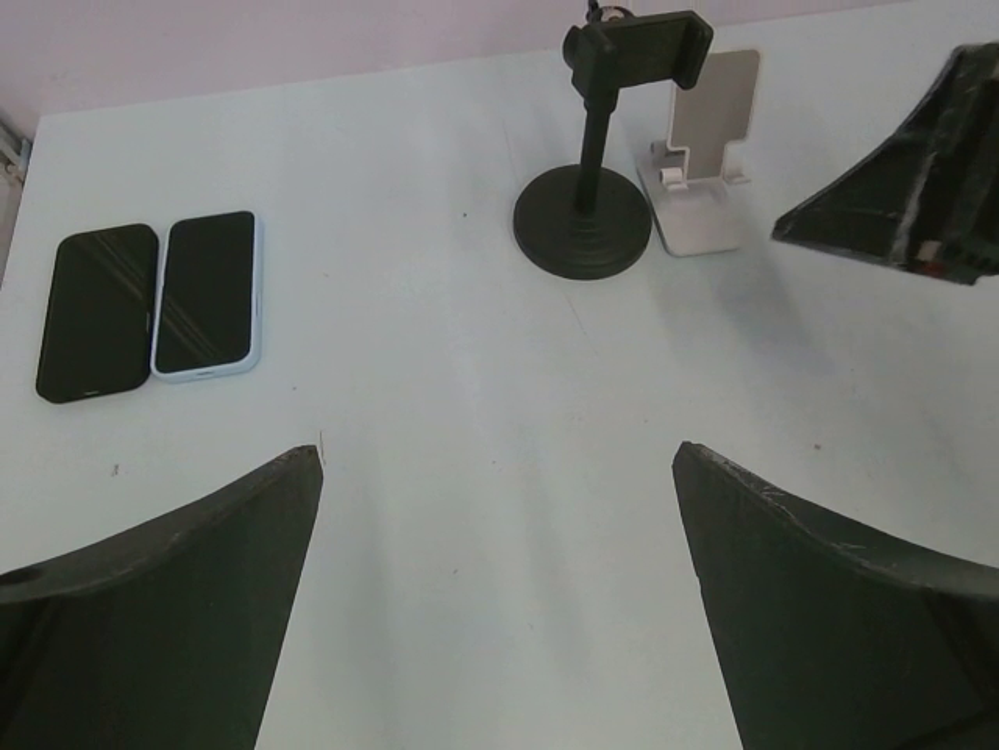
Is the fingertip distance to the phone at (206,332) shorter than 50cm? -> yes
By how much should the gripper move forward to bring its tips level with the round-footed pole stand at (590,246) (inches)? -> approximately 11.8in
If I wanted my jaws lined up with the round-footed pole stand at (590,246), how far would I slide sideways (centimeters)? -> right: 7.0cm
